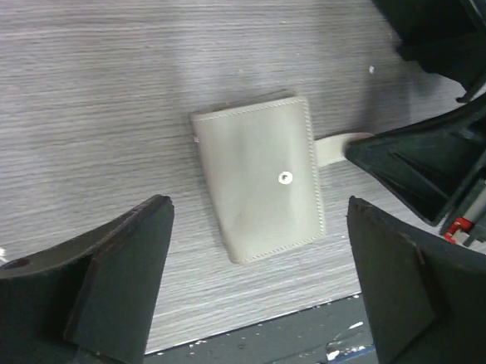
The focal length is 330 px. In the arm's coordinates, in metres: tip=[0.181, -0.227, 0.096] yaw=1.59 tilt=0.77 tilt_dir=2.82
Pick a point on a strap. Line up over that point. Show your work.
Strap: at (331, 148)
Where the gripper would land: (228, 179)
Gap right in the picture ≈ 0.082 m
Gap up in the picture ≈ 0.016 m
Picture right, in the arm's axes = (cos(yaw), sin(yaw)) = (cos(1.59), sin(1.59)) = (-0.019, 1.000)
Picture up, in the arm's axes = (-sin(yaw), cos(yaw)) = (-1.000, -0.019)
Move = gap right · picture right + gap up · picture up = 0.082 · (-0.019, 1.000) + 0.016 · (-1.000, -0.019) = (-0.018, 0.082) m
Target = tip + move = (0.181, -0.227) + (-0.018, 0.082) = (0.163, -0.145) m
Length of the move = √((-0.018)² + 0.082²) = 0.084 m
Lined up to begin with (within 0.02 m)? 0.084 ≥ 0.02, so no
